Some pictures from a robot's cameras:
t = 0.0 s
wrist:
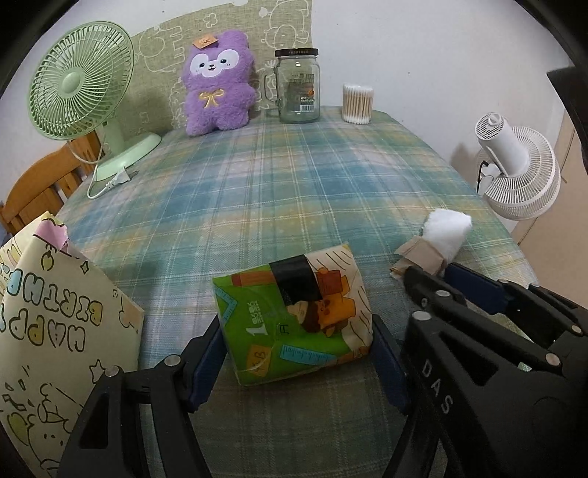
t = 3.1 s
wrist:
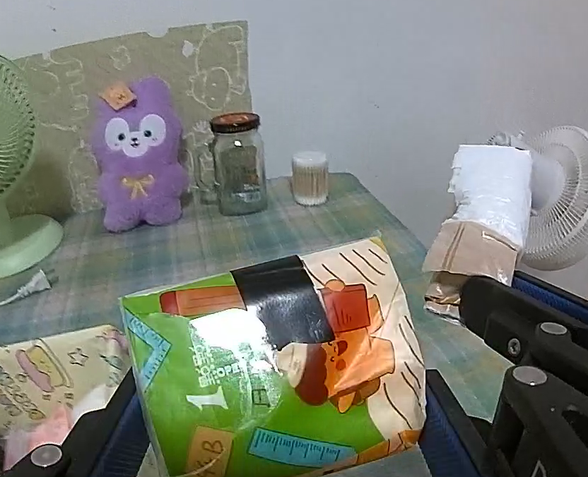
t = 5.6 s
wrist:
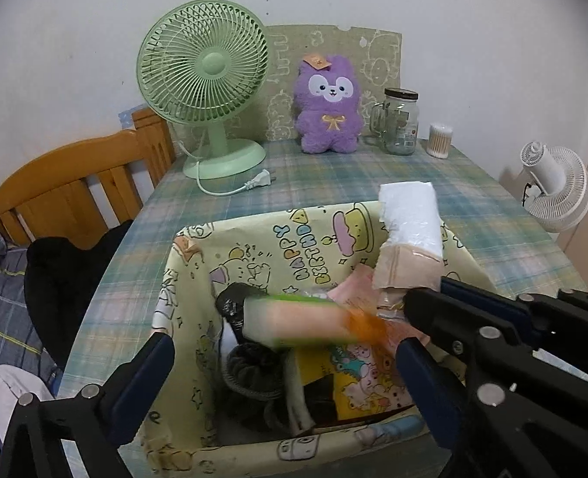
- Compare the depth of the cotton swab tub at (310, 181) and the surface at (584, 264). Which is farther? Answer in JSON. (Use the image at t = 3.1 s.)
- {"estimate": "surface at (584, 264)"}
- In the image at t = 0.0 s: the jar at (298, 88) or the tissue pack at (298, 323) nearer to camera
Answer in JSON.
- {"estimate": "tissue pack"}
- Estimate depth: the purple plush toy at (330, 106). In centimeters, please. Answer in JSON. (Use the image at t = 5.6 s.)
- {"estimate_cm": 47.7}
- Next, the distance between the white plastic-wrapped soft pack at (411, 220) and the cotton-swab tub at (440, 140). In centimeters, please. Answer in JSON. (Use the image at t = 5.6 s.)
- {"estimate_cm": 50.4}
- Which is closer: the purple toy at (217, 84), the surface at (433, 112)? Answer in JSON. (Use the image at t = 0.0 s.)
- {"estimate": "purple toy at (217, 84)"}
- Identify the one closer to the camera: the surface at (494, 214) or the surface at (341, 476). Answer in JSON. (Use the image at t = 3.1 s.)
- {"estimate": "surface at (494, 214)"}
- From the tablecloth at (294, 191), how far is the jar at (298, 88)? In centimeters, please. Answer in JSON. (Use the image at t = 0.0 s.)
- {"estimate_cm": 23.5}
